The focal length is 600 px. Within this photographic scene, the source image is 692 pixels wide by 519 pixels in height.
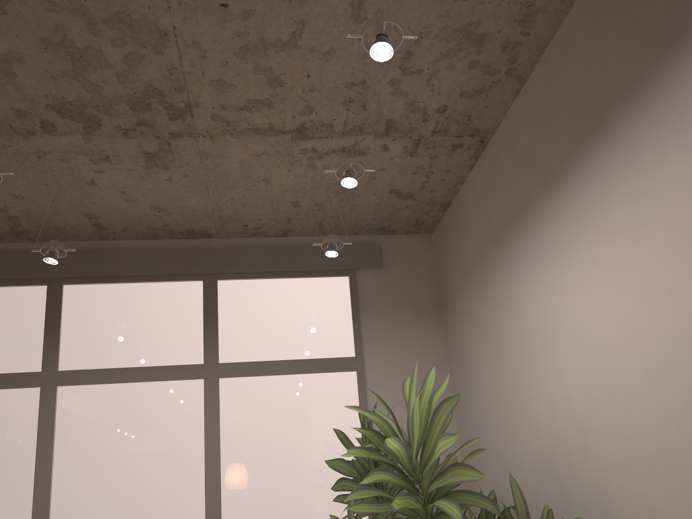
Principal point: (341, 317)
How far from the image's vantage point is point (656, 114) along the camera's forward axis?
6.22ft

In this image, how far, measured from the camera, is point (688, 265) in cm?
178

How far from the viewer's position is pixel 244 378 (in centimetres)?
396

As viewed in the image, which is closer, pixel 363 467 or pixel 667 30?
pixel 667 30

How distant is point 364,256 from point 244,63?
1929mm

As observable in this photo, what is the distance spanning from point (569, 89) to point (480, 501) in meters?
1.68

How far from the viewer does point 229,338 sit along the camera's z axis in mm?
4029

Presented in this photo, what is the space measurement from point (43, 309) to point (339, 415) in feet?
6.82

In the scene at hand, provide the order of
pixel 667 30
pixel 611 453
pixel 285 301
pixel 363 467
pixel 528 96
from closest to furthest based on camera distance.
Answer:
pixel 667 30, pixel 611 453, pixel 528 96, pixel 363 467, pixel 285 301

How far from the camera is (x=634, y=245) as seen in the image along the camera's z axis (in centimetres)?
203

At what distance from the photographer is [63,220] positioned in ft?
12.5

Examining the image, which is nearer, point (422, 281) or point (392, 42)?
point (392, 42)

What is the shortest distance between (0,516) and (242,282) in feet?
6.76

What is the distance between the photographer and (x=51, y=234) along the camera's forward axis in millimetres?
3974

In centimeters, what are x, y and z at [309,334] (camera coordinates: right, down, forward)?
(-22, 12, 410)

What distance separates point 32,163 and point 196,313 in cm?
137

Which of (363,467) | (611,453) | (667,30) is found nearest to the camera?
(667,30)

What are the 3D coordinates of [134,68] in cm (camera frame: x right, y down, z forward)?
(-88, -105, 252)

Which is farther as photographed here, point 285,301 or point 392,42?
point 285,301

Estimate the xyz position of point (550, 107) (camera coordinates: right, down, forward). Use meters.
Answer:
(0.90, -0.91, 2.58)

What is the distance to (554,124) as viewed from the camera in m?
2.55

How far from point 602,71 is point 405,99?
0.95m

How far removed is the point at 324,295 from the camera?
419cm
